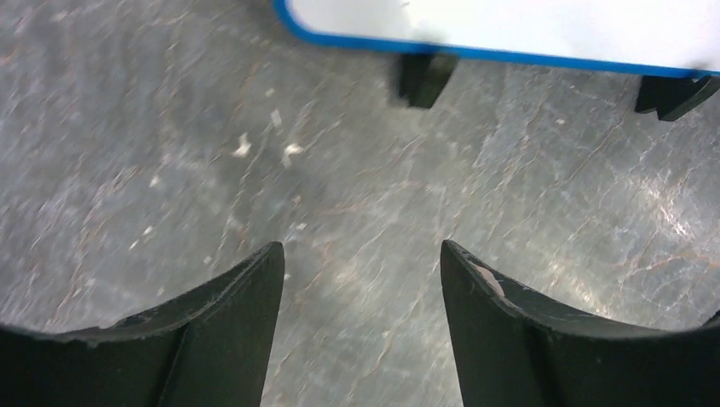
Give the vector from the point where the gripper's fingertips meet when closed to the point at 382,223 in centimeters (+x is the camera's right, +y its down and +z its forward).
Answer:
(1.2, -0.8, 6.3)

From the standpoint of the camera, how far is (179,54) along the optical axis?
0.555ft

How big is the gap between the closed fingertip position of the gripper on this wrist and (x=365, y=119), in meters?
0.078

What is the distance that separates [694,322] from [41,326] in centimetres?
44.1

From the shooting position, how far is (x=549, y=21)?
164 millimetres

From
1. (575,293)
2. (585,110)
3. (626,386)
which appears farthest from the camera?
(575,293)

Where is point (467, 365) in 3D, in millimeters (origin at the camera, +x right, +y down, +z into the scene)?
(30, 48, 110)

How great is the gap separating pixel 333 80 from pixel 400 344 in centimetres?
16.6

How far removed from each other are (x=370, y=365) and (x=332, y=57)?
187 mm

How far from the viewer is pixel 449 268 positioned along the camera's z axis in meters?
0.131

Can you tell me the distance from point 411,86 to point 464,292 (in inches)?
4.46

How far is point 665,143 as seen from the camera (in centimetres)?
23.8

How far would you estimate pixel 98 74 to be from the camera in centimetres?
16.5

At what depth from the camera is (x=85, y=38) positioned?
0.160m

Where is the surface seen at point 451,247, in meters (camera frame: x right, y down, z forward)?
(0.031, 0.016, 0.134)

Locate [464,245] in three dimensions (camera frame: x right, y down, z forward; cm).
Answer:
(6.1, 2.5, 22.7)

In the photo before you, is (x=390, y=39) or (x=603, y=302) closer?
(x=390, y=39)

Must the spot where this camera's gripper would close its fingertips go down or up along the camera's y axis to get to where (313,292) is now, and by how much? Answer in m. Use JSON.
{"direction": "down", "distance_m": 0.033}

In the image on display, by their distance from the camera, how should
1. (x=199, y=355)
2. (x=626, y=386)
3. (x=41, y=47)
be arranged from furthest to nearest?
(x=41, y=47), (x=199, y=355), (x=626, y=386)

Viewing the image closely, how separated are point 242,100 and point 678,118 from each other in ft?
0.883

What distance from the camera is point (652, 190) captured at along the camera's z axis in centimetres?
24.6

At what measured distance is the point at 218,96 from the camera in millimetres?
177

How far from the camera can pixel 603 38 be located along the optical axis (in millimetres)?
175

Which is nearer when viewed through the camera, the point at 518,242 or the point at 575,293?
the point at 518,242

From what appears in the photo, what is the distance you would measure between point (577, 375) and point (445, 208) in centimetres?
16.6

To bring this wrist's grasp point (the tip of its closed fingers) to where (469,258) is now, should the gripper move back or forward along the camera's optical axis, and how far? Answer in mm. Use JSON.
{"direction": "back", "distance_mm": 26}

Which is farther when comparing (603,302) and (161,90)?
(603,302)
